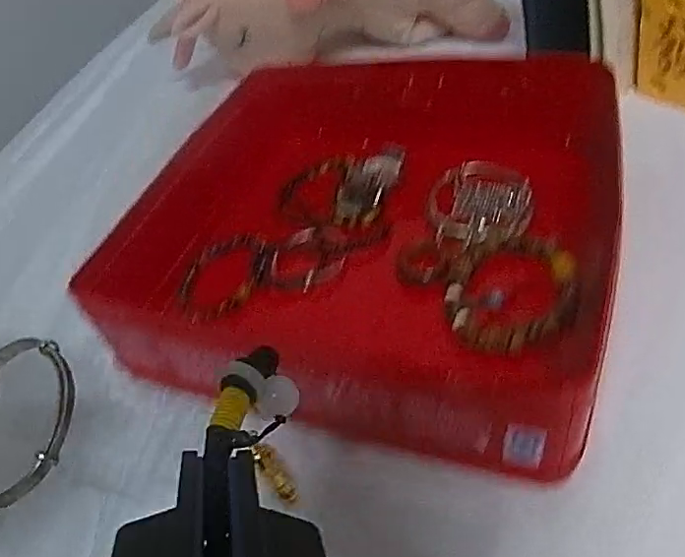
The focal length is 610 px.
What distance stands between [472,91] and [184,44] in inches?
11.27

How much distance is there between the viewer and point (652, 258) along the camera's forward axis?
0.972ft

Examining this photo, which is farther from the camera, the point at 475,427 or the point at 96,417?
the point at 96,417

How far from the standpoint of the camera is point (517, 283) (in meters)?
0.303

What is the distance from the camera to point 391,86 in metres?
0.388

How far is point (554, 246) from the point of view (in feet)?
1.002

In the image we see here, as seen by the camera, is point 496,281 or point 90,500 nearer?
point 90,500

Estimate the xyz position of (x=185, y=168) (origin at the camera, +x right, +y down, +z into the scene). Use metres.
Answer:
(-0.095, -0.068, 0.359)

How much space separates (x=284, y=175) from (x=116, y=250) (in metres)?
0.149

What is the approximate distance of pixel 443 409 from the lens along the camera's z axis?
0.709 feet

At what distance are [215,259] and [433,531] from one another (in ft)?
0.726

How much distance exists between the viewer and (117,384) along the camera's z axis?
0.319 m

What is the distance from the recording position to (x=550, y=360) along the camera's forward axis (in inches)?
10.47

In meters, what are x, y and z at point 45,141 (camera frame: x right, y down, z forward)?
(-0.322, -0.158, 0.601)

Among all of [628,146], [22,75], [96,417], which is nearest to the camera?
[96,417]

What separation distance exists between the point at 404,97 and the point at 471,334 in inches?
7.15

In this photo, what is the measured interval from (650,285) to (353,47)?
1.216 feet

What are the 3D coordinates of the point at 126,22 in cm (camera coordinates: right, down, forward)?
(-58.9, -75.4, 155.8)

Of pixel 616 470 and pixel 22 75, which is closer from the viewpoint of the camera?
pixel 616 470

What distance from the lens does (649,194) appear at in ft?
1.085

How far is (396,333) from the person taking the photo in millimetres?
302

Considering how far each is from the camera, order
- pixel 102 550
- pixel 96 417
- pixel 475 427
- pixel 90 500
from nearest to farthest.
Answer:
pixel 475 427, pixel 102 550, pixel 90 500, pixel 96 417

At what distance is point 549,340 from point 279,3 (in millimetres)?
351
